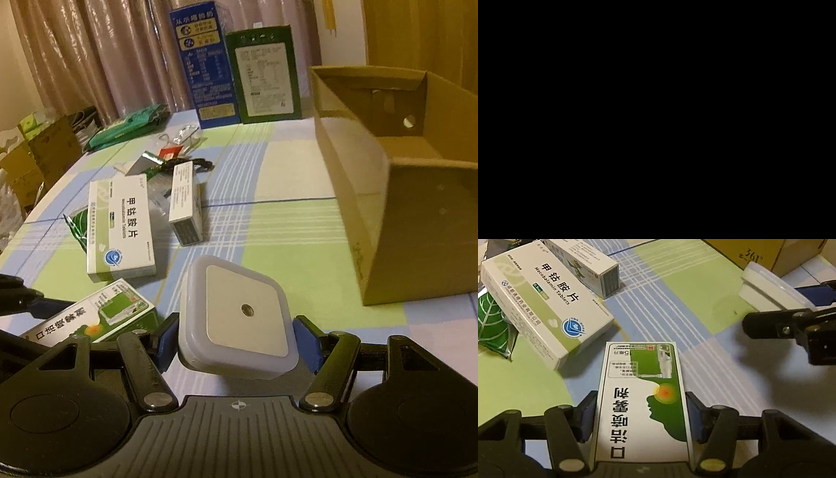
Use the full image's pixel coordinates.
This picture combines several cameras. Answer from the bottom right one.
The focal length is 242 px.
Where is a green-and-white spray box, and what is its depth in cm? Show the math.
Location: (643, 400)
Edge pixels: (596, 402), (686, 402)
Size in the image = 686 − 596 = 90 px
Actual size ≈ 5.3 cm
Depth = focal length × actual size / size in the image = 242 × 5.3 / 90 = 14.3 cm
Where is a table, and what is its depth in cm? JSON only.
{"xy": [677, 267], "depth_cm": 29.8}
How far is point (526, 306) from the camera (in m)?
0.181
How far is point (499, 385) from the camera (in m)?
0.202
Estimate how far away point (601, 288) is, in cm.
25.1
